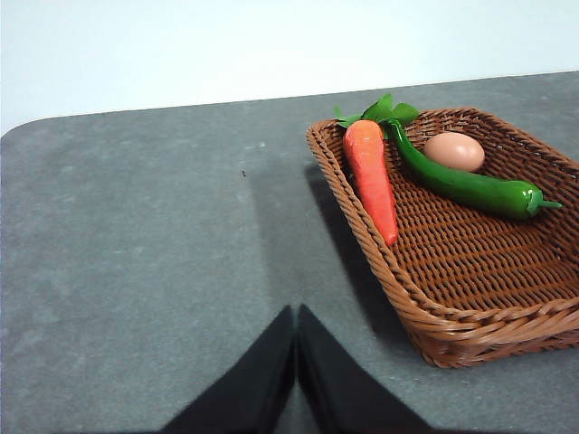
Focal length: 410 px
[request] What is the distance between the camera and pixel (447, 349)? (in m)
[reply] 0.226 metres
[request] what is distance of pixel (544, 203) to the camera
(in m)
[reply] 0.326 metres
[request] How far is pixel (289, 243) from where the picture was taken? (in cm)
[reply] 36.4 centimetres
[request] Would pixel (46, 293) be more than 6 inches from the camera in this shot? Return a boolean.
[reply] true
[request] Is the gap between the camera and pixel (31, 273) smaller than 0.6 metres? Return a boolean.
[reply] true
